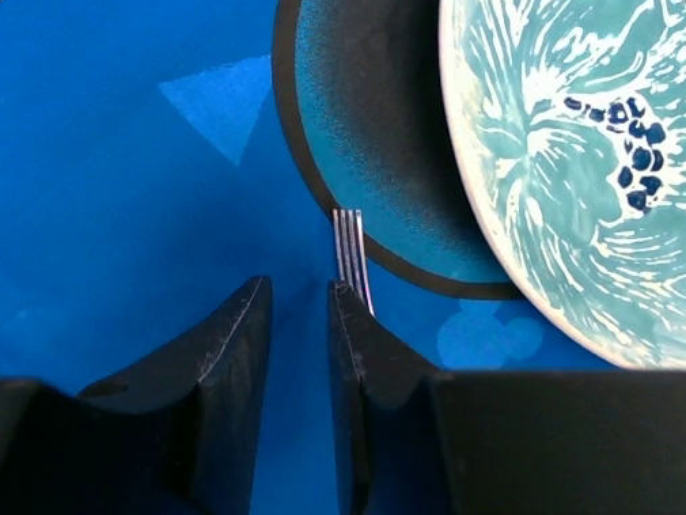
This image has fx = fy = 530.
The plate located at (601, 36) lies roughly 5 in from the fingertips.
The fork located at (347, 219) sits 6 in from the camera.
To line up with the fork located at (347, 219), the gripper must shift right.
